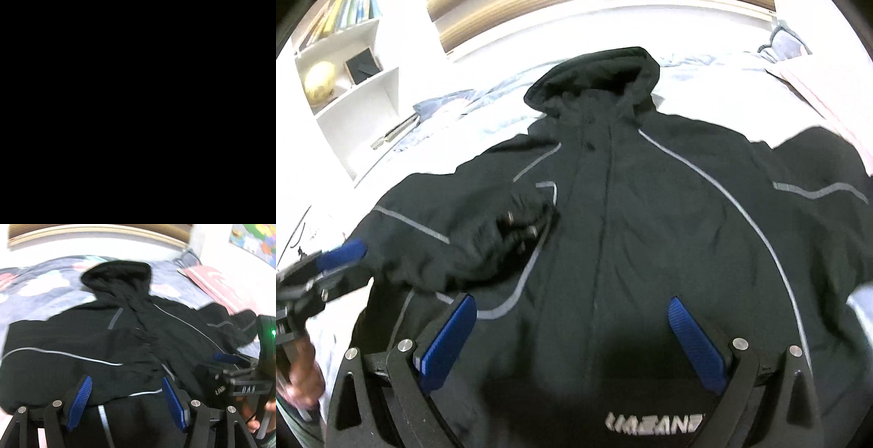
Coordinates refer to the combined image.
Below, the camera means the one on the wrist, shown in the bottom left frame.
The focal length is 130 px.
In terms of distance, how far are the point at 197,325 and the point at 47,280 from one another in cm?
64.8

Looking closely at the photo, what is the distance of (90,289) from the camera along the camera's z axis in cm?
46.5

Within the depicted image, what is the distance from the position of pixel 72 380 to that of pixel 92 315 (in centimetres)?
19.2

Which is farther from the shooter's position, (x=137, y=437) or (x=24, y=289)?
(x=24, y=289)

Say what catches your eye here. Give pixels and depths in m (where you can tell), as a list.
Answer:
- wall map (266,229)
- grey pillow (188,257): 0.912 m
- floral quilt (30,289): 0.383 m

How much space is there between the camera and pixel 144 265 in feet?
1.553

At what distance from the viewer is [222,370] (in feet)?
0.507

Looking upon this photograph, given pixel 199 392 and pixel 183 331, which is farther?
pixel 183 331

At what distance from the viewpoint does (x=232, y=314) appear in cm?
56.6

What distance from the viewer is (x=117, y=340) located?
0.937 ft

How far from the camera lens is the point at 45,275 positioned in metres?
0.502

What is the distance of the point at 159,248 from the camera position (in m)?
0.898

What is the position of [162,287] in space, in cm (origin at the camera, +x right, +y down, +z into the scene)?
(12.8, -24.6, 62.6)

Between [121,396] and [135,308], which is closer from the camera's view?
[121,396]

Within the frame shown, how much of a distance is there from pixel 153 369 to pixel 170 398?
0.161m

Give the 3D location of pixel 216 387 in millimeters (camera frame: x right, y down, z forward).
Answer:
(167, 103, 223)

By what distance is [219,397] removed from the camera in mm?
205

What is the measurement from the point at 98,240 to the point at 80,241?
12.2 cm
